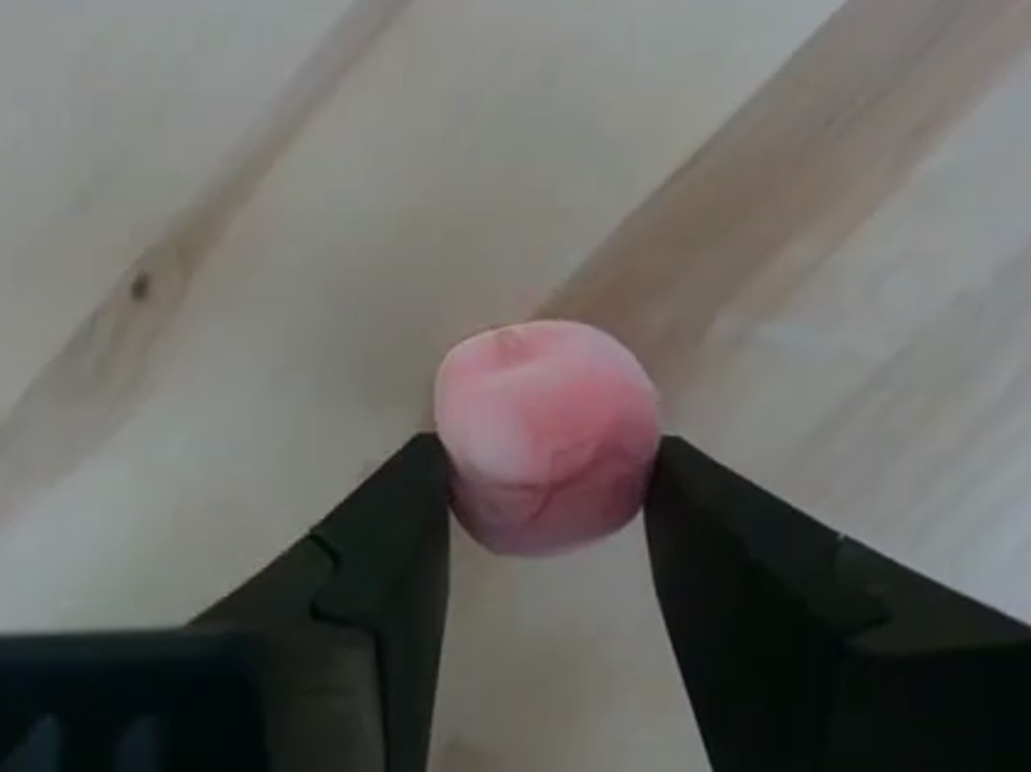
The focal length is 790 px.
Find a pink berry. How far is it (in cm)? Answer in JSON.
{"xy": [549, 432], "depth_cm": 9.7}
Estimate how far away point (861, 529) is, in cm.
13.4
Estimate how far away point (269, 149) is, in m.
0.109
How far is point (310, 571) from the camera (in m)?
0.067
